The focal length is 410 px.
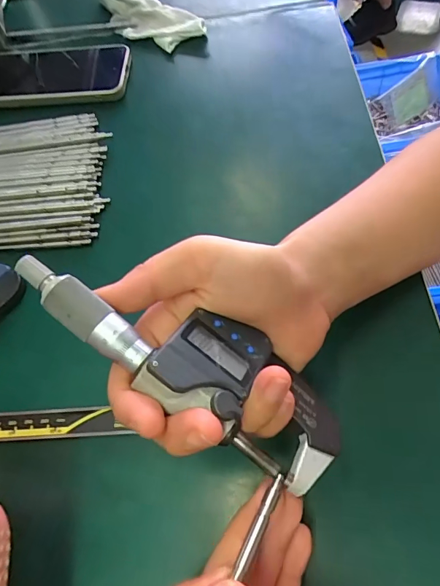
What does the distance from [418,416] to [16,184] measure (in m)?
0.339

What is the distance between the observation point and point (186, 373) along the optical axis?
0.166 meters

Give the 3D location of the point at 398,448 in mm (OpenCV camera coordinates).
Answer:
(109, 95, 253)

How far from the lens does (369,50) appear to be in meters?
1.543

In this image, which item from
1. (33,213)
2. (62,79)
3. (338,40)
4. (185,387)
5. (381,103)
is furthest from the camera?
(381,103)

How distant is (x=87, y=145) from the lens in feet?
1.138

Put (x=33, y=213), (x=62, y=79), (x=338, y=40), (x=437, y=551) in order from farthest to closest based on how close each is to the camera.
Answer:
(x=62, y=79)
(x=338, y=40)
(x=33, y=213)
(x=437, y=551)

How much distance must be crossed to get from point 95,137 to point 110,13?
7.56 inches

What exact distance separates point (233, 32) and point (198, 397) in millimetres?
397

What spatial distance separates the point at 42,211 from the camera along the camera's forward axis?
0.314 metres

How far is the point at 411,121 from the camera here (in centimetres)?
101.4

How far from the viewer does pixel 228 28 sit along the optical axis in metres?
0.413

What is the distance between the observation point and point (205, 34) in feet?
1.290

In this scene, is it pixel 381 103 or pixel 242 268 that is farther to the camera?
pixel 381 103

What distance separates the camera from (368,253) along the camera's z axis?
219mm

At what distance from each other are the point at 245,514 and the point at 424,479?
0.431 feet

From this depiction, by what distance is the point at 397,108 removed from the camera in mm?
1023

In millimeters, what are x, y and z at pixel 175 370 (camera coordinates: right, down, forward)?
(-18, 31, 165)

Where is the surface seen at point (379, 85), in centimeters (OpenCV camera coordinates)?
(42.1, -54.9, 105.5)

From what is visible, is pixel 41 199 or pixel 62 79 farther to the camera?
pixel 62 79

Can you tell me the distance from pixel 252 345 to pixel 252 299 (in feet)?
0.070

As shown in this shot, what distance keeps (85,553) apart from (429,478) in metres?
0.200
